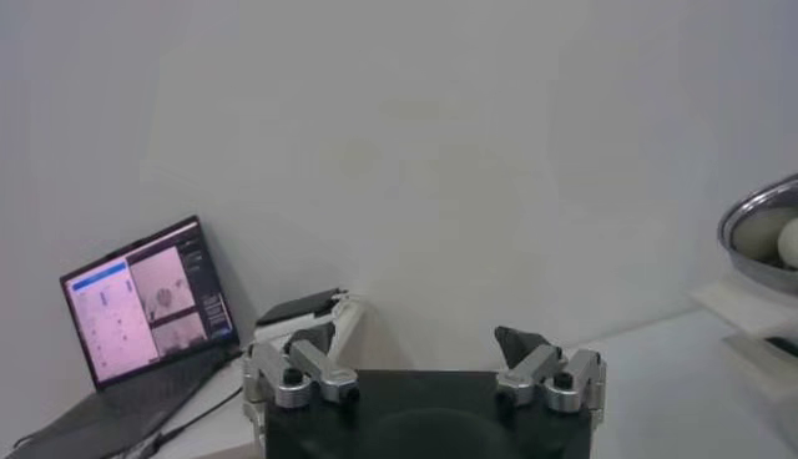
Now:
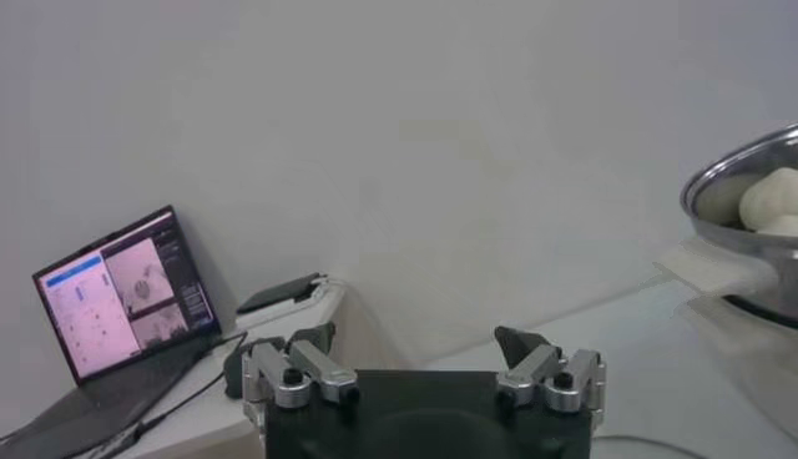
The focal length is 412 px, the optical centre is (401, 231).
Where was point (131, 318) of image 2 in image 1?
[152, 325]
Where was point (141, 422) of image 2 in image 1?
[160, 432]
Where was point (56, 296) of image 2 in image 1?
[81, 299]
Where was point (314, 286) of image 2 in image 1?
[335, 301]
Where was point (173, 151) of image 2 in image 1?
[202, 163]
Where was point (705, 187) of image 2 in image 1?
[743, 219]
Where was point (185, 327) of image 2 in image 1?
[204, 336]
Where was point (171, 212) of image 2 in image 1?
[196, 222]
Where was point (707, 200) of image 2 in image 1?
[745, 233]
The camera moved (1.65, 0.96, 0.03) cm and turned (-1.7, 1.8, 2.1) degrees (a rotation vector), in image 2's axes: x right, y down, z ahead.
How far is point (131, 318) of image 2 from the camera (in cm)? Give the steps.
Same point in image 1: (152, 325)
Lens distortion: small
With the camera's turn undone = (152, 325) rotated by (1.7, -1.8, -2.1) degrees = (139, 323)
Parallax in x = 139 - 131 = 8 px, too small to triangulate
Depth by eye ≈ 79.2 cm
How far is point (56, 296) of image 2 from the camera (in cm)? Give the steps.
Same point in image 1: (81, 299)
Lens distortion: small
With the camera's turn undone = (81, 299) rotated by (1.7, -1.8, -2.1) degrees = (64, 300)
Parallax in x = 64 - 56 = 8 px, too small to triangulate
Depth by eye ≈ 82.9 cm
